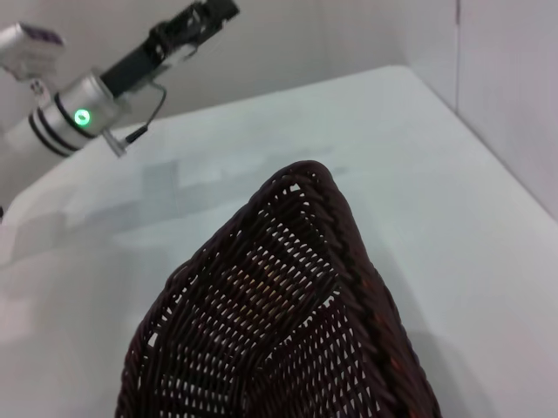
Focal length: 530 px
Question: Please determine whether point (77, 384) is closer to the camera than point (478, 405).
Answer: No

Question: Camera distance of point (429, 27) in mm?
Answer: About 753 mm

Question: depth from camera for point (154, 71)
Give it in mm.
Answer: About 534 mm

